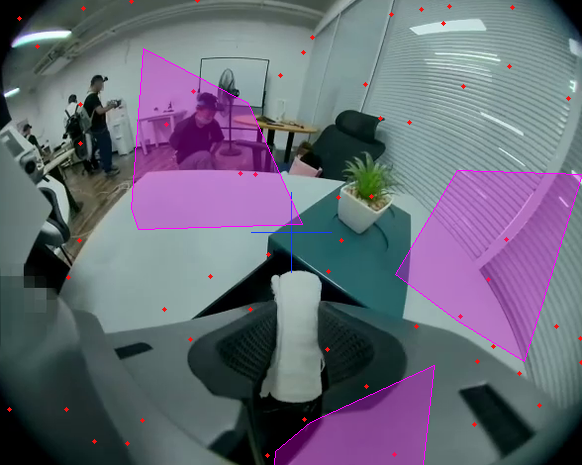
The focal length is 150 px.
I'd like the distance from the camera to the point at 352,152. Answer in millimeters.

746 mm

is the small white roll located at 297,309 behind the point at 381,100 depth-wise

No

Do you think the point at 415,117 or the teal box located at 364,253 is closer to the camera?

The teal box located at 364,253

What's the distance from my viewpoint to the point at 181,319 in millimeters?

137 mm

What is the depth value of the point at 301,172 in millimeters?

791 mm

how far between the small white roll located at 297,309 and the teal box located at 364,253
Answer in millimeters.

104 mm

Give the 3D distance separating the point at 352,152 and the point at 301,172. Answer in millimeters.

322 mm

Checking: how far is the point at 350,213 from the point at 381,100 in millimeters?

1055 mm

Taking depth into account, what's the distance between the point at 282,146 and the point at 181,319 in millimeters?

3038 mm

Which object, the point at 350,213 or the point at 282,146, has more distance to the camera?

The point at 282,146

